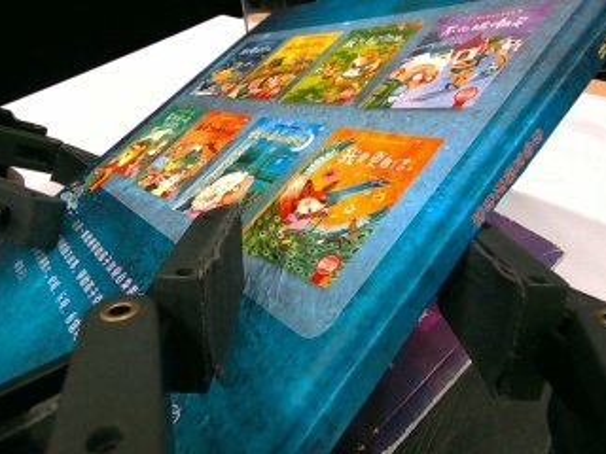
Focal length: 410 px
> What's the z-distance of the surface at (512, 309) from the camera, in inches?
The depth is 3 in.
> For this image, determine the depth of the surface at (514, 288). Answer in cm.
Roughly 7 cm from the viewpoint.
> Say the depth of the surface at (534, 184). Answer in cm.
It's 29 cm away.
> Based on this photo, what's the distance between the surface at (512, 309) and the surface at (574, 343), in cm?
The distance is about 1 cm.
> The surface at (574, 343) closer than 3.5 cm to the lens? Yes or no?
no
